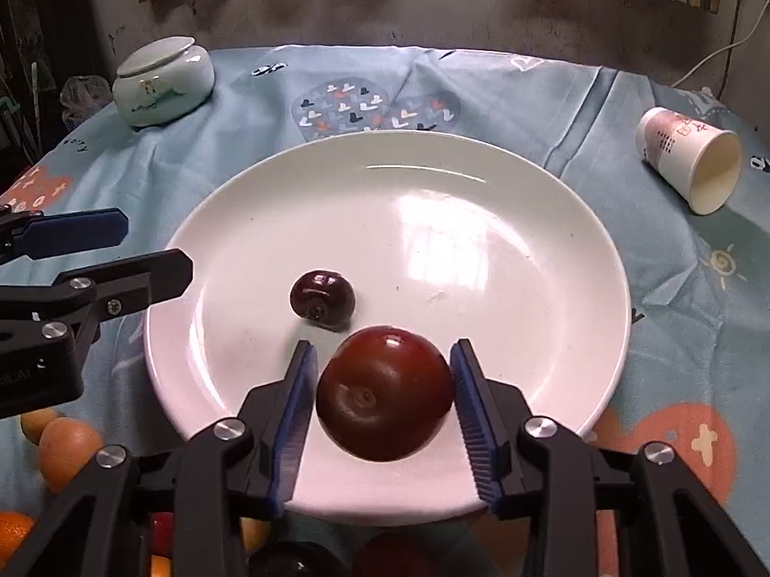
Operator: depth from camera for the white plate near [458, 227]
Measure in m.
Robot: 0.256m.
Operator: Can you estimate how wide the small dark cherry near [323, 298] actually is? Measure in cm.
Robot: 3.3cm.
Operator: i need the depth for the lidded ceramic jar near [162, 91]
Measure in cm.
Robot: 39.8cm.
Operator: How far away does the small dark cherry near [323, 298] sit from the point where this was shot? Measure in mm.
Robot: 195mm.
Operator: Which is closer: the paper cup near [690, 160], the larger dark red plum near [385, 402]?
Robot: The larger dark red plum.
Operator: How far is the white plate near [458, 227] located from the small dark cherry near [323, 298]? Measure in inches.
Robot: 4.1in.
